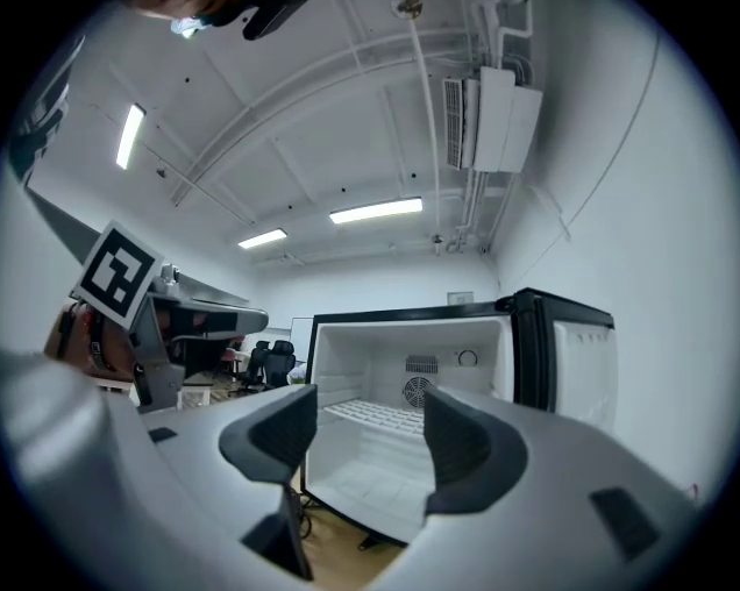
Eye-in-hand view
camera to the fridge near [393, 363] distance pls
Report lengths in metres. Format: JSON

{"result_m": 0.48}

Can you measure point [420, 177] to the fridge near [393, 363] in metres? Format: JSON

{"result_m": 2.55}

Determine whether point [347, 169] is located at a distance greater than 1 metre from the camera. Format: JSON

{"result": true}

Give the depth of point [420, 177] relative to the camera. Report lengths in metres. Format: JSON

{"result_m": 2.14}

i need the depth for point [299, 234]
Report lengths in metres. Format: JSON

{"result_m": 3.30}

does point [347, 426] sit closer to the lens than point [274, 348] does
Format: JSON

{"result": true}

Between point [476, 212] and point [247, 328], which is at greater depth? Format: JSON

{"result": "point [476, 212]"}

